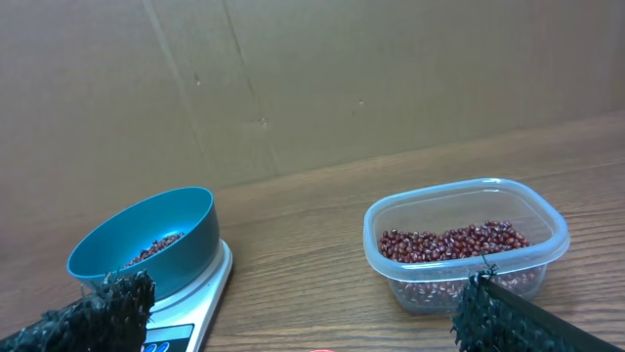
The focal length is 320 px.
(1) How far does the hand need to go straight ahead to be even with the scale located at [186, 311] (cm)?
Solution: 17.5
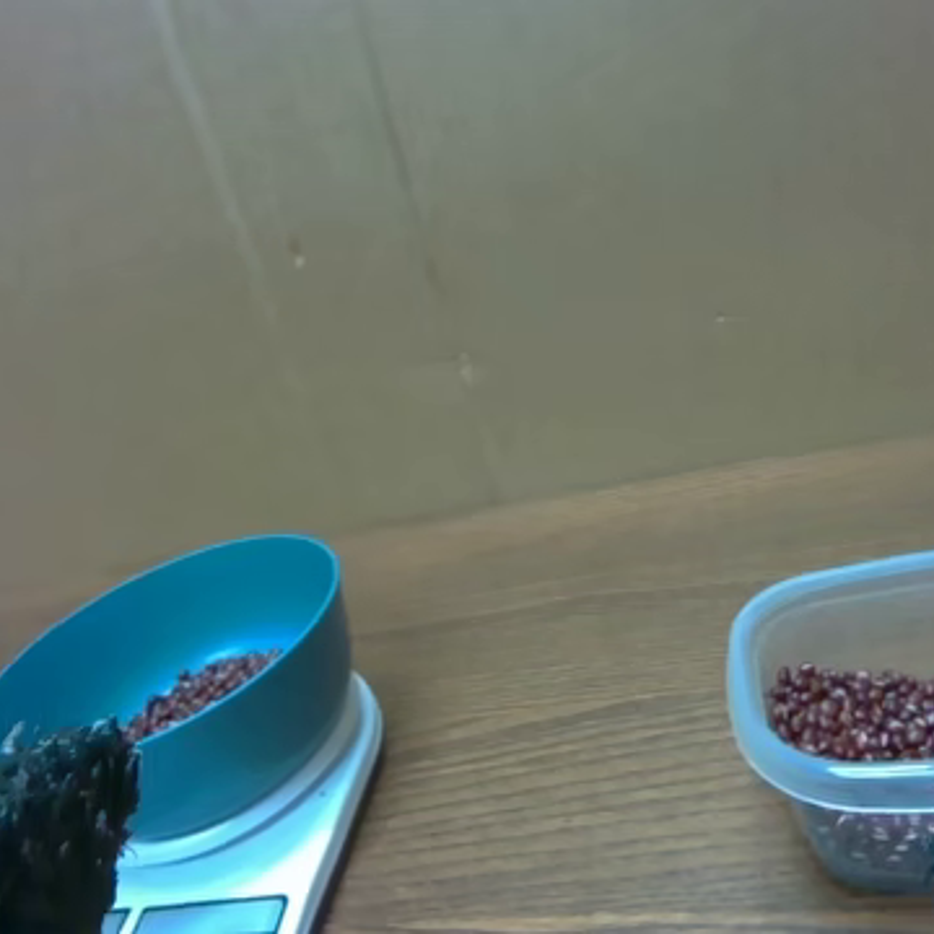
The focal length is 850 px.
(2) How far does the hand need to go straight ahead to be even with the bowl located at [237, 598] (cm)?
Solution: 31.7
